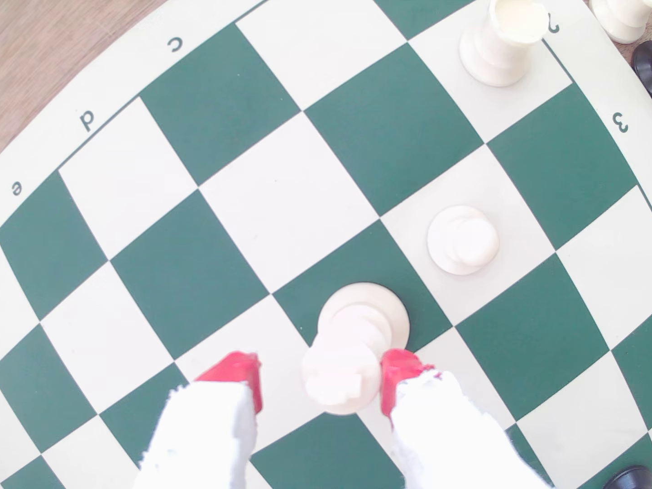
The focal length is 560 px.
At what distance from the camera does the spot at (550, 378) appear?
15.2 cm
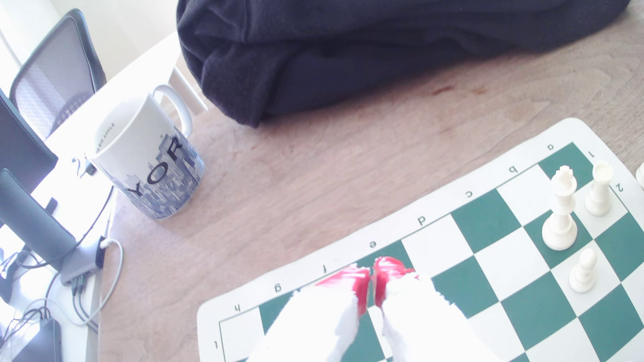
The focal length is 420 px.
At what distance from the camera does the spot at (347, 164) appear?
34.1 cm
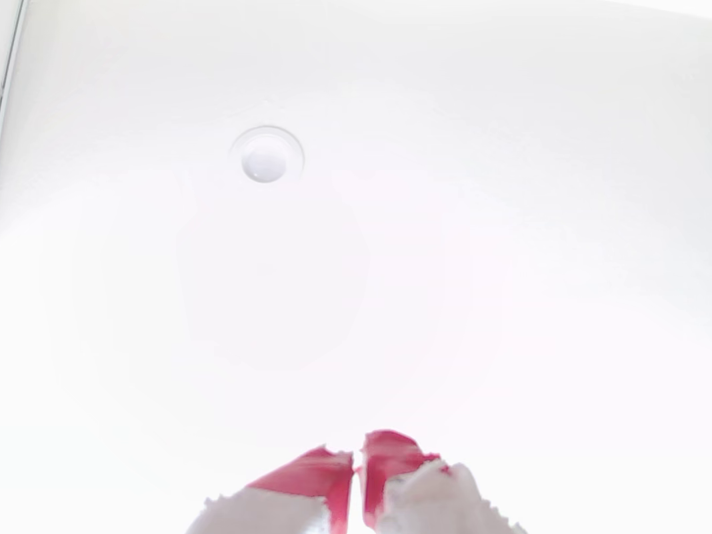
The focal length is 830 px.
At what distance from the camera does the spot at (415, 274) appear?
88.0 cm
